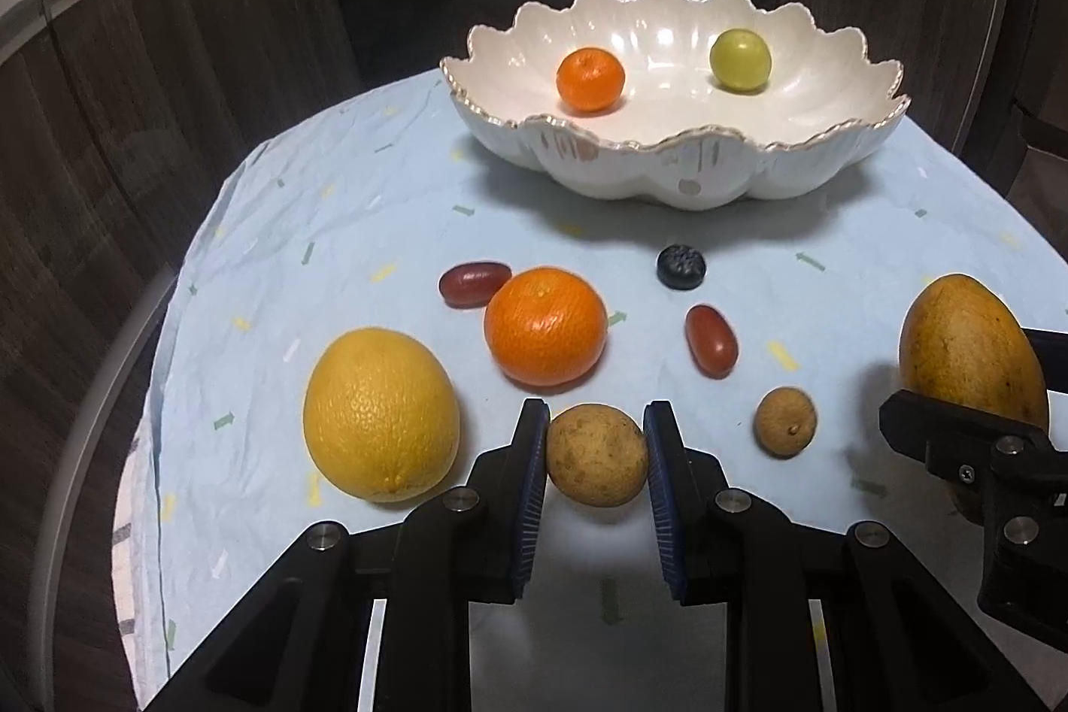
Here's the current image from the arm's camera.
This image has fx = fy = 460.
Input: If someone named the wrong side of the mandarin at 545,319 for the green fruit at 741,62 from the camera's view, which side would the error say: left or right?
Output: left
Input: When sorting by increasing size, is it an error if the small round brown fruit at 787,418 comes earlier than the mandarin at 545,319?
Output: no
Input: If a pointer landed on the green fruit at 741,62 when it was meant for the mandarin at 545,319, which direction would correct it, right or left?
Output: left
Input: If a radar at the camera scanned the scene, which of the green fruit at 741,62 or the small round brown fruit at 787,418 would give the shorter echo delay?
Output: the small round brown fruit
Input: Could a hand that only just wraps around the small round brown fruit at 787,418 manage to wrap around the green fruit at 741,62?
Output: no
